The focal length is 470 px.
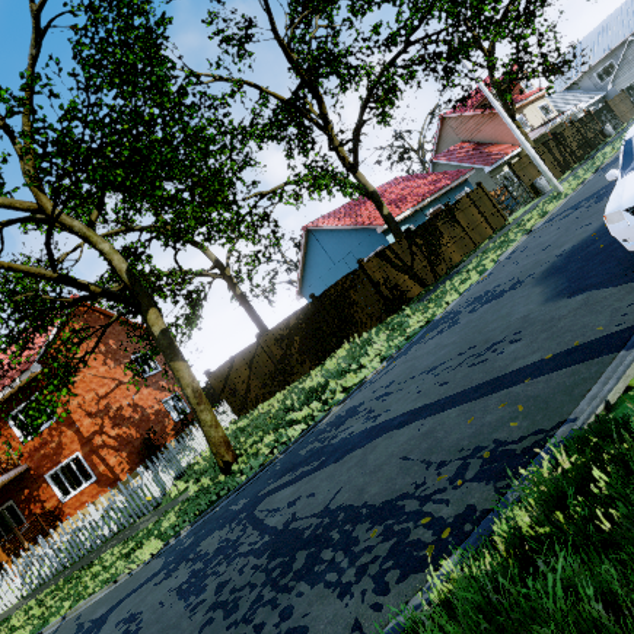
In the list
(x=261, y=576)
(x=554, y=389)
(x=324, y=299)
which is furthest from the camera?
(x=324, y=299)

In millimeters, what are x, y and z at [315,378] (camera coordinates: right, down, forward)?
(-65, 1886, 14574)

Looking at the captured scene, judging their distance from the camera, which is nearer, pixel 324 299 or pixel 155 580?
pixel 155 580

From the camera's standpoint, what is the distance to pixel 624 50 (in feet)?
139

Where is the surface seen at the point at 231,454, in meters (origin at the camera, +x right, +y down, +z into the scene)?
(-2.08, 3.28, 11.29)

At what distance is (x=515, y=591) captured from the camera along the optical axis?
246cm

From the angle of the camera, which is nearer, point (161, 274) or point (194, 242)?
point (161, 274)

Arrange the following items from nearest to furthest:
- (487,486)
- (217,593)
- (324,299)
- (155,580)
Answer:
(487,486) < (217,593) < (155,580) < (324,299)

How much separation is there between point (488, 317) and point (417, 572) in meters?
6.24

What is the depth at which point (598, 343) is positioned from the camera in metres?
4.82

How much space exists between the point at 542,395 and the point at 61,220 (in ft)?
38.6

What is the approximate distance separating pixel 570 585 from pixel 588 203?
13.9 metres

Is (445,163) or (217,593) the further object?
(445,163)

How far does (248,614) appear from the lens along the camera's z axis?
4.38 meters

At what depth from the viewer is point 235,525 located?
284 inches

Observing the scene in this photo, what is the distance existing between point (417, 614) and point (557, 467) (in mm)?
1409

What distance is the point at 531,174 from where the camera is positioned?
1070 inches

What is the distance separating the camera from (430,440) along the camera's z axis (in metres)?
5.30

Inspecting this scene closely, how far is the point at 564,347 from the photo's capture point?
5239 mm

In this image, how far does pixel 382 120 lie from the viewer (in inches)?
886

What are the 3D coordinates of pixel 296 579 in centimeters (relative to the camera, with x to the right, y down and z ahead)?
(-20, 242, 439)

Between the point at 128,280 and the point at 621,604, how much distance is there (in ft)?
38.8

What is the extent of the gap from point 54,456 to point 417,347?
1698 centimetres
